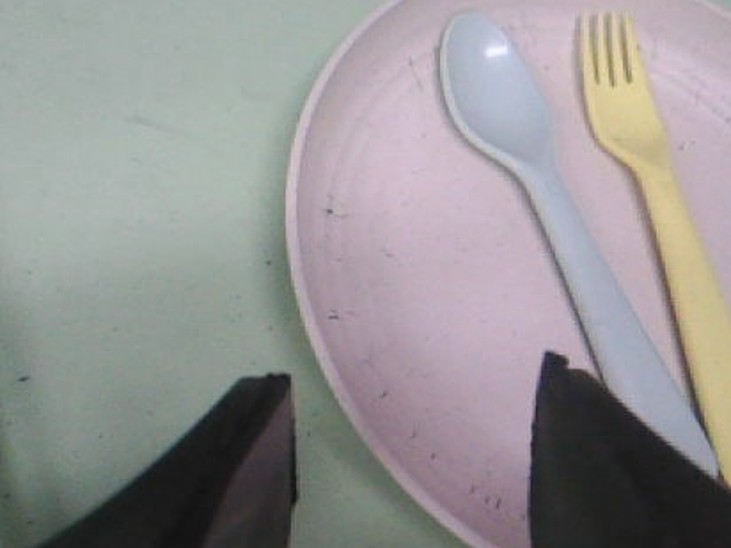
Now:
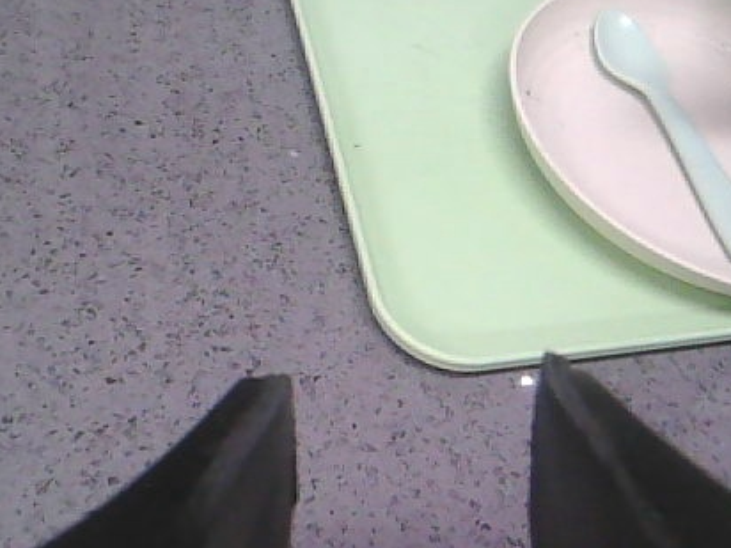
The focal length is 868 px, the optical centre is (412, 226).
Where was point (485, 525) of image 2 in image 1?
out of view
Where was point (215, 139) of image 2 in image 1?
out of view
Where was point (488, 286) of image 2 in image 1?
out of view
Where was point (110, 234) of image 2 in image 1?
out of view
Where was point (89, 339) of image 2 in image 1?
out of view
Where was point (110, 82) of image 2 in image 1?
out of view
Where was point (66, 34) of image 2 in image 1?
out of view
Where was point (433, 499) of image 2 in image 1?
out of view
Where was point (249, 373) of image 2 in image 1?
out of view
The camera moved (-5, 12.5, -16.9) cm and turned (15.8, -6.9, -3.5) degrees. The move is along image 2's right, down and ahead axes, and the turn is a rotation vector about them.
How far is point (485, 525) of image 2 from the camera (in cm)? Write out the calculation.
Match in image 1: out of view, so can't triangulate
Depth by eye ≈ 28.4 cm
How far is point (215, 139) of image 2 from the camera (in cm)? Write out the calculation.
Match in image 1: out of view, so can't triangulate
Depth by eye ≈ 36.4 cm
